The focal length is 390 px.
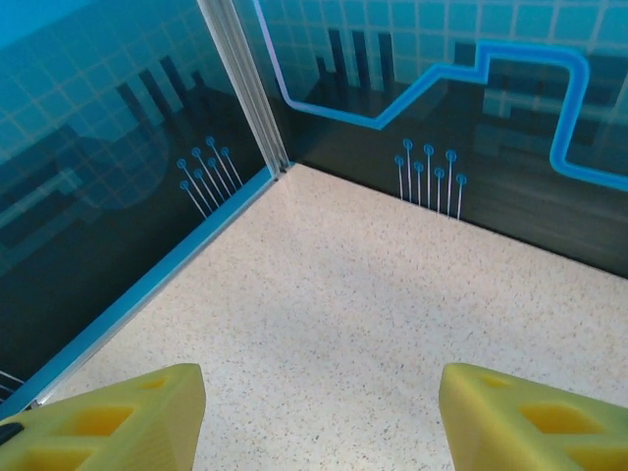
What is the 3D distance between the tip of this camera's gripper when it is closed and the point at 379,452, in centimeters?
42.5

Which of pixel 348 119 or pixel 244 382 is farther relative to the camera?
pixel 348 119

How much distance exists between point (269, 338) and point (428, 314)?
0.239m

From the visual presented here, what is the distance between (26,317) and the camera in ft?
2.027

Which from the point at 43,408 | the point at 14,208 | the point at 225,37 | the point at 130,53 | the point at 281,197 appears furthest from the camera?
the point at 281,197

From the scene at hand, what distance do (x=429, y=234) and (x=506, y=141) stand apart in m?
0.196

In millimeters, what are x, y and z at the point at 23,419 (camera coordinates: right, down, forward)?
(-50, 31, 65)

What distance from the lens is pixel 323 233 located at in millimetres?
702

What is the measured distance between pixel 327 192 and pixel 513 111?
38.0cm

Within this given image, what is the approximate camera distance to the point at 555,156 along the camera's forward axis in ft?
1.537

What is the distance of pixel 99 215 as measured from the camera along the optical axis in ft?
2.122

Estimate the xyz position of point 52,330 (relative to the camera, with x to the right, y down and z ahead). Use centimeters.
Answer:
(-45.4, 15.7, 65.7)

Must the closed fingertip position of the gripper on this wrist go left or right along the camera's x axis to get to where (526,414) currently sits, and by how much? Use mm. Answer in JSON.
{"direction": "right", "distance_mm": 37}

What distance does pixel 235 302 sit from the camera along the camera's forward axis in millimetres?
645

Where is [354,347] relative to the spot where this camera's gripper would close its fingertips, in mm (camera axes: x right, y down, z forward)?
(54, 119, 451)

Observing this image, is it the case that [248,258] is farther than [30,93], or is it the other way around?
[248,258]

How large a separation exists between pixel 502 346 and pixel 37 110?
2.326 ft

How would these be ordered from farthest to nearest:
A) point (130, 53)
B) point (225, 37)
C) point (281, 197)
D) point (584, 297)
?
point (281, 197) → point (225, 37) → point (130, 53) → point (584, 297)

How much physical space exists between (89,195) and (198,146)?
0.216 metres

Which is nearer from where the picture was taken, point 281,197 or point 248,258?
point 248,258

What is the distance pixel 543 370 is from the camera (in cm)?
46.7

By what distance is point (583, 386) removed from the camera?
1.469 ft

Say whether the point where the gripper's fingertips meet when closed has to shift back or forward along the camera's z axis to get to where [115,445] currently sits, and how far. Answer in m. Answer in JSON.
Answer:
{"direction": "back", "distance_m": 0.035}

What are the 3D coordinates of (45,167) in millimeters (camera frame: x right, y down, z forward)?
(-399, -107, 562)

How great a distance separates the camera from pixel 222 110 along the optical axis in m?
0.752

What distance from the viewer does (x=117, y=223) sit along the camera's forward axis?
675mm

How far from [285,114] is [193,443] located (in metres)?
0.750
